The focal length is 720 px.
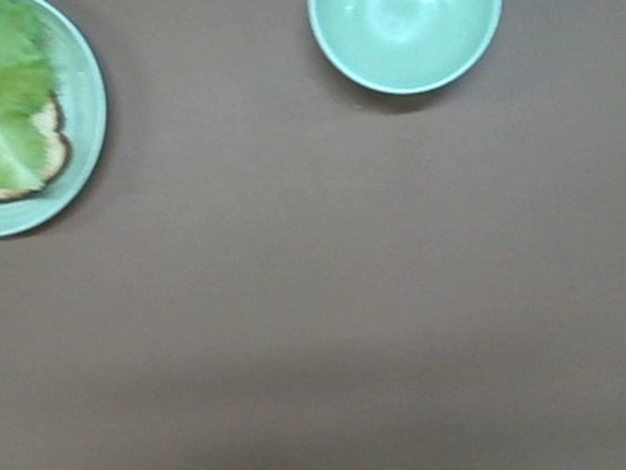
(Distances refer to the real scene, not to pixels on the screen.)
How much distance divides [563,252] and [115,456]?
1.312 feet

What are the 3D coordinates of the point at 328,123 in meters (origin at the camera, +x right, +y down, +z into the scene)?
(0.011, -0.089, 0.576)

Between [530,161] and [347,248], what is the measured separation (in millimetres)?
158

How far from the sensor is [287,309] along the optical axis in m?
0.580

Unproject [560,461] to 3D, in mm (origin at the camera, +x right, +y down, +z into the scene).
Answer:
(197, 182, 583)

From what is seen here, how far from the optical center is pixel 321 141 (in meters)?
0.577

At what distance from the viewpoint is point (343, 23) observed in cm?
55.1

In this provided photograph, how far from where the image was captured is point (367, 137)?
0.576 metres

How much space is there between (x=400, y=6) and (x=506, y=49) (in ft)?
0.295

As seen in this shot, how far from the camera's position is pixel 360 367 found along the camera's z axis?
0.581 m

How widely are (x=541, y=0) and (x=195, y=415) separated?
0.428 metres

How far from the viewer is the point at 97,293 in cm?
58.0

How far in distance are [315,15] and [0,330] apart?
35.9cm

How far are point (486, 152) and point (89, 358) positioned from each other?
36.1 centimetres

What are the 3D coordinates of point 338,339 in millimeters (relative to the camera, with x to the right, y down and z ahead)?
(19, 85, 581)

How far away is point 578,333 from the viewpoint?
581 millimetres

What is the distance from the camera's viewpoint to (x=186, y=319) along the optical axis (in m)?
0.581

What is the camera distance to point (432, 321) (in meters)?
0.580
